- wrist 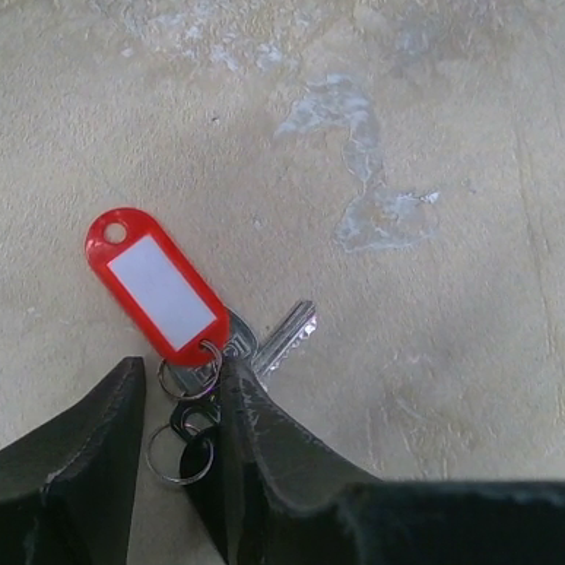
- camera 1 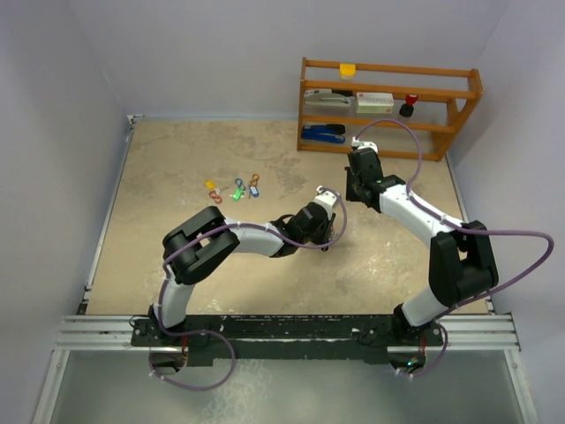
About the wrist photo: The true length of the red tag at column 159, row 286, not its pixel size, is 4.9 cm.
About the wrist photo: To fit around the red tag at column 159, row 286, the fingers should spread 2.2 cm.
